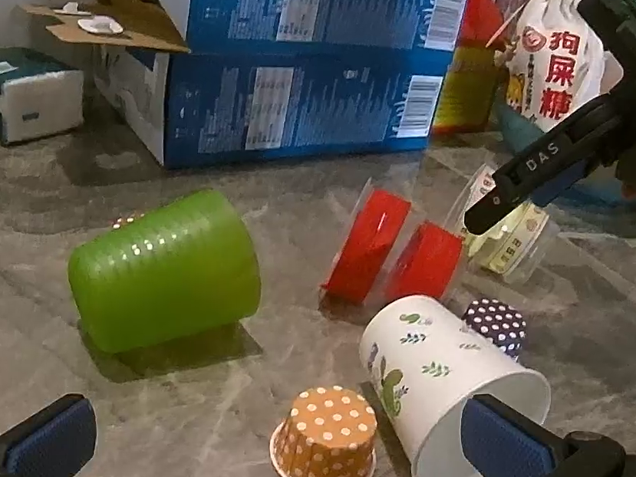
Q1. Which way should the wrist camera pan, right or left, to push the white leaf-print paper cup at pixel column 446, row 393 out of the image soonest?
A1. left

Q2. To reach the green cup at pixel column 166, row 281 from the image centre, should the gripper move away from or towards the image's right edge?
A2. away from

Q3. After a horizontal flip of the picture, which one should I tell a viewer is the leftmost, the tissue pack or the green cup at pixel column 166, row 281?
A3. the green cup

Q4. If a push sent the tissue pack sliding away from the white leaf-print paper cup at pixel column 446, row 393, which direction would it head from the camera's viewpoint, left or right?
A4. left

